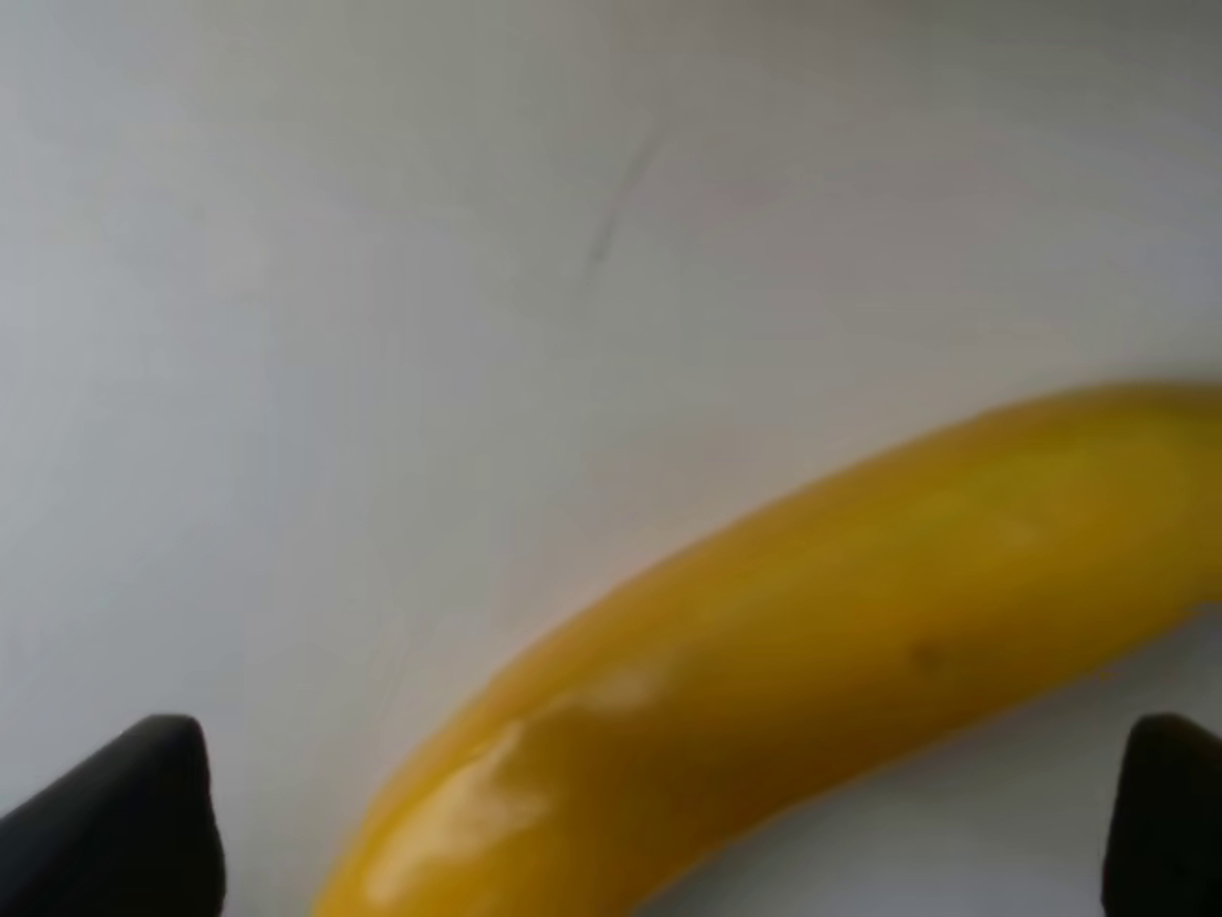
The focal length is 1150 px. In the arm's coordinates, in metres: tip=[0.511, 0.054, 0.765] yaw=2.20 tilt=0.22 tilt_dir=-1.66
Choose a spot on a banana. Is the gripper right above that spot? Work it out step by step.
Banana: pixel (930, 587)
Where the gripper would land: (669, 693)
Error right in the image ~ 0.029 m
Error up in the image ~ 0.015 m
Image right, in the arm's axes = (cos(yaw), sin(yaw)) = (cos(2.20), sin(2.20)) = (-0.589, 0.808)
Image up, in the arm's axes = (-sin(yaw), cos(yaw)) = (-0.808, -0.589)
Move = error right * image right + error up * image up = 0.029 * (-0.589, 0.808) + 0.015 * (-0.808, -0.589) = (-0.029, 0.015) m
Target = tip + move = (0.511, 0.054) + (-0.029, 0.015) = (0.482, 0.069) m
Distance to move = sqrt((-0.029)**2 + 0.015**2) = 0.033 m
Lined up (within 0.02 m)? 0.033 >= 0.02, so no
